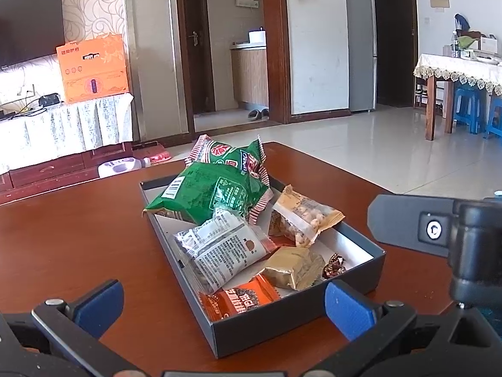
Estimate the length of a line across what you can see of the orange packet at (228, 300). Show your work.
Physical size ≈ 6.4 cm
Opposite edges: (203, 309), (272, 286)
Size in the image = √((272 − 203)² + (309 − 286)²) = 73 px
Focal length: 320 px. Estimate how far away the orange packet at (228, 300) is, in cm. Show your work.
Depth = focal length × physical size ÷ size in the image = 320 × 6.4 ÷ 73 = 28.1 cm
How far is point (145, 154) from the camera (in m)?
2.193
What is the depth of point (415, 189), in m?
1.492
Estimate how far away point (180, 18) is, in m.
2.129
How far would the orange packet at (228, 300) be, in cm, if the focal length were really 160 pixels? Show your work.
Depth = focal length × physical size ÷ size in the image = 160 × 6.4 ÷ 73 = 14.0 cm
